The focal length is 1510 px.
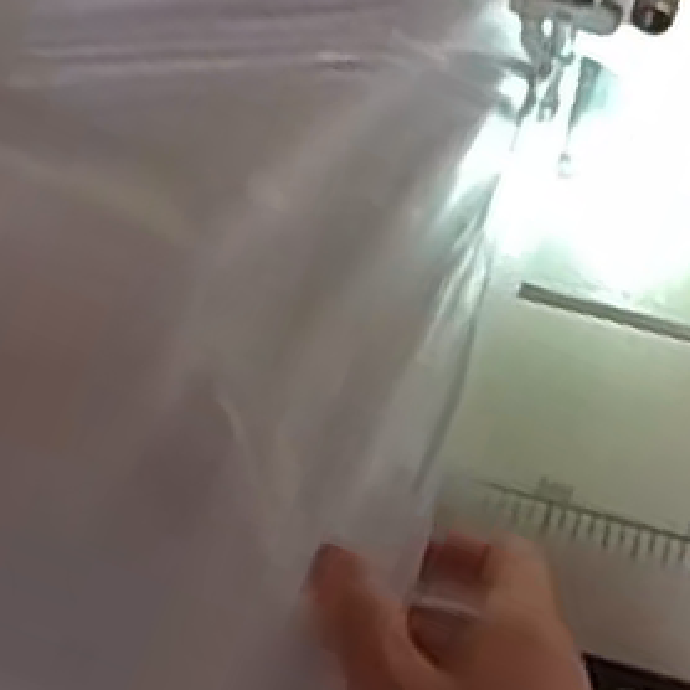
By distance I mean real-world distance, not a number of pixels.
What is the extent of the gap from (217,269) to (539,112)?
154 mm

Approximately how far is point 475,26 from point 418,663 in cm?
27.0

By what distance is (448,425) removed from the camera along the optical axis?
0.49 metres

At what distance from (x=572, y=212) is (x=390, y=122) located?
0.243ft

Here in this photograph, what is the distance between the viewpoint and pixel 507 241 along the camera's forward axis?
54.5 cm

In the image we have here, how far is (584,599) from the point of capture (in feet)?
1.60

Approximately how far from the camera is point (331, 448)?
476 millimetres

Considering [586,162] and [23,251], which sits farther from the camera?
[586,162]

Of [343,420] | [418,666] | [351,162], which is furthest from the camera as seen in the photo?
[351,162]

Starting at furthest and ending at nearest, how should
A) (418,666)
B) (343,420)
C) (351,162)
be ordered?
1. (351,162)
2. (343,420)
3. (418,666)

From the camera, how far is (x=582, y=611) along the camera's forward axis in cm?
48.7

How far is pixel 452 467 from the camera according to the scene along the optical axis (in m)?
0.49

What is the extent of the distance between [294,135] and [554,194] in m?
0.10

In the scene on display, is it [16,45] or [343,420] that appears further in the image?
[16,45]

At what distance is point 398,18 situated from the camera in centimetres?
57.5

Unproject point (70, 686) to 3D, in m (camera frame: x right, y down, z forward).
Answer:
(-0.082, 0.102, 0.450)

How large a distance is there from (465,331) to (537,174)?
0.09m

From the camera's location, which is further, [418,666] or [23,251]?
[23,251]

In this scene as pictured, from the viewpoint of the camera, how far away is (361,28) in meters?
0.57

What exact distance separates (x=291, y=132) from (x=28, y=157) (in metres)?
0.09

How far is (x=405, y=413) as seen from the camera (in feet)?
1.59

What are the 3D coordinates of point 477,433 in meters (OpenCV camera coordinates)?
(0.044, 0.029, 0.496)

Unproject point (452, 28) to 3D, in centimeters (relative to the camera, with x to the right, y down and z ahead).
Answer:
(4.1, -11.8, 58.1)
